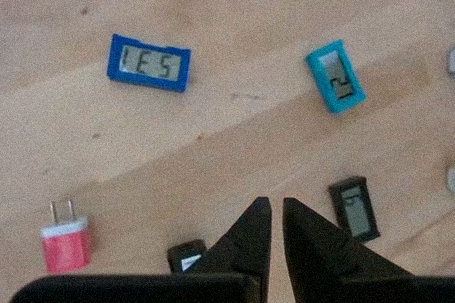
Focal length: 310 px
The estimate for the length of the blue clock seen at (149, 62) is 6.2 cm.
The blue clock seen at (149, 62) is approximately 3.3 cm in width.
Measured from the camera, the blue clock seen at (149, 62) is 24.9 cm away.
